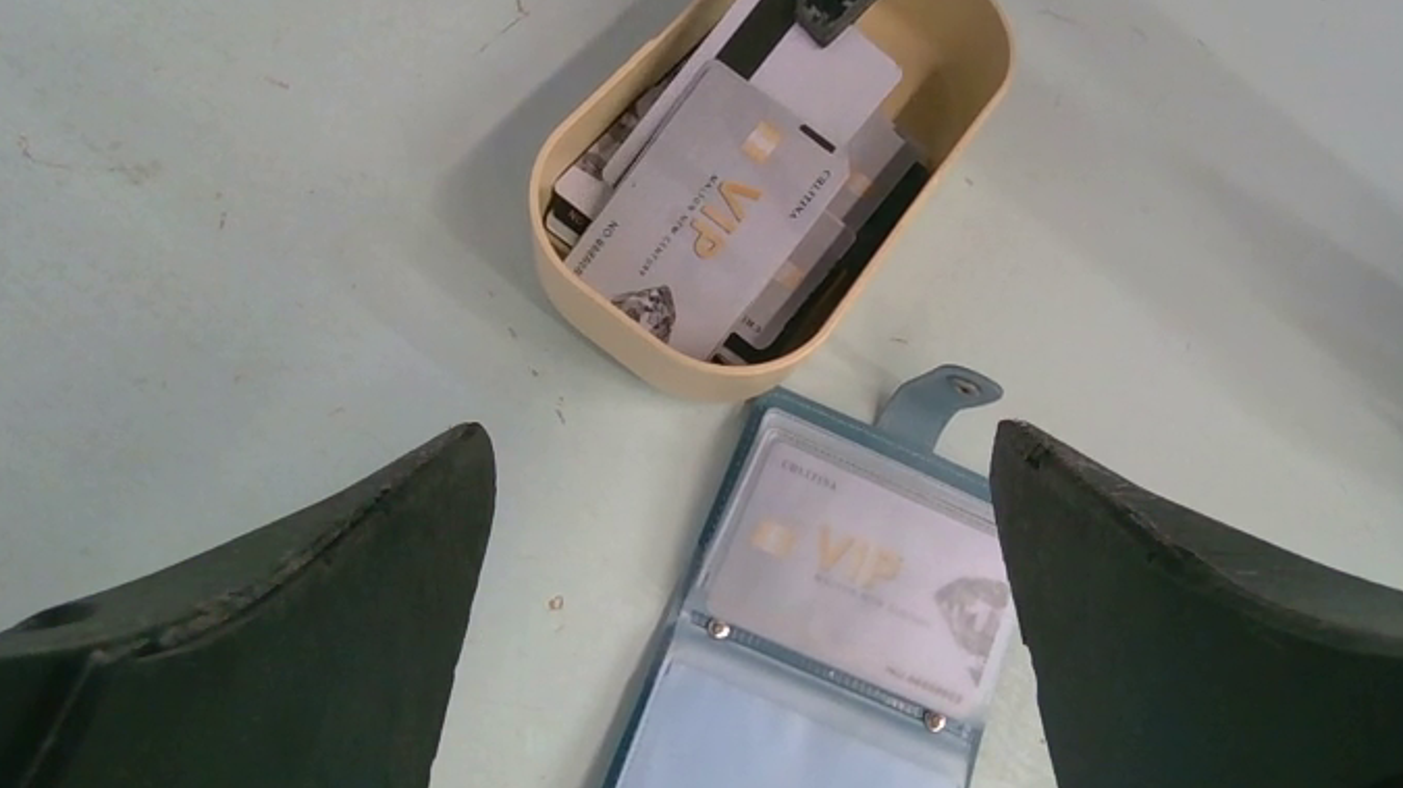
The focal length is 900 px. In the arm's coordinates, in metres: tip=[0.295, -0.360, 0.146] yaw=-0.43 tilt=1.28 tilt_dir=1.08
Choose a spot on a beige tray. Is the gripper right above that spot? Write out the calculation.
Beige tray: pixel (938, 28)
Spot straight below the gripper: (650, 558)
Gap right in the picture ≈ 0.099 m
Gap up in the picture ≈ 0.197 m
Picture right, in the arm's axes = (cos(yaw), sin(yaw)) = (cos(-0.43), sin(-0.43)) = (0.909, -0.417)
Picture up, in the arm's axes = (-sin(yaw), cos(yaw)) = (0.417, 0.909)
Move = gap right × picture right + gap up × picture up = 0.099 × (0.909, -0.417) + 0.197 × (0.417, 0.909) = (0.172, 0.138) m
New position = tip + move = (0.295, -0.360) + (0.172, 0.138) = (0.467, -0.222) m
Length of the move = √(0.172² + 0.138²) = 0.221 m
Lined up (within 0.02 m)? 0.221 ≥ 0.02, so no
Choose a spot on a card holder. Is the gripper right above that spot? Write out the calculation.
Card holder: pixel (834, 637)
Spot straight below the gripper: (650, 558)
Gap right in the picture ≈ 0.054 m
Gap up in the picture ≈ -0.022 m
Picture right, in the arm's axes = (cos(yaw), sin(yaw)) = (cos(-0.43), sin(-0.43)) = (0.909, -0.417)
Picture up, in the arm's axes = (-sin(yaw), cos(yaw)) = (0.417, 0.909)
Move = gap right × picture right + gap up × picture up = 0.054 × (0.909, -0.417) + (-0.022) × (0.417, 0.909) = (0.040, -0.043) m
New position = tip + move = (0.295, -0.360) + (0.040, -0.043) = (0.335, -0.403) m
Length of the move = √(0.040² + (-0.043)²) = 0.059 m
Lined up (within 0.02 m)? 0.059 ≥ 0.02, so no
